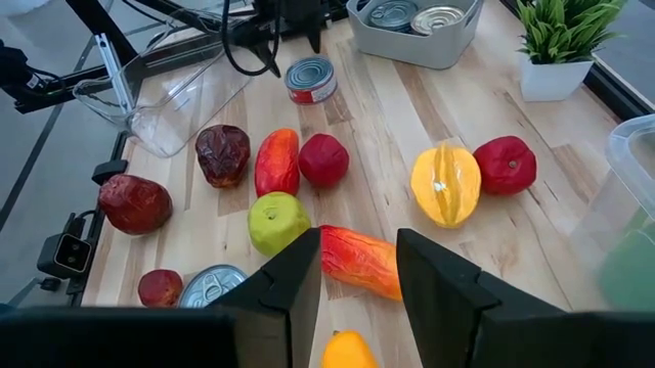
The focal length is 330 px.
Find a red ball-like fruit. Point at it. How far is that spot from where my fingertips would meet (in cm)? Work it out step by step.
Where the fingertips would meet: pixel (360, 242), depth ≈ 10.9 cm
Red ball-like fruit: pixel (323, 158), depth ≈ 40.9 cm
Forward = object depth - fingertip depth = 40.9 - 10.9 = 30.0 cm
Right of the fingertips ≈ -1.6 cm
Down from the fingertips ≈ -5.1 cm
Total distance = √(forward² + right² + down²) = √(30.0² + (-1.6)² + (-5.1)²) = 30.5 cm
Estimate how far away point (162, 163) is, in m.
0.543
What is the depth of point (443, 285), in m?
0.070
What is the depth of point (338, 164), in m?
0.416
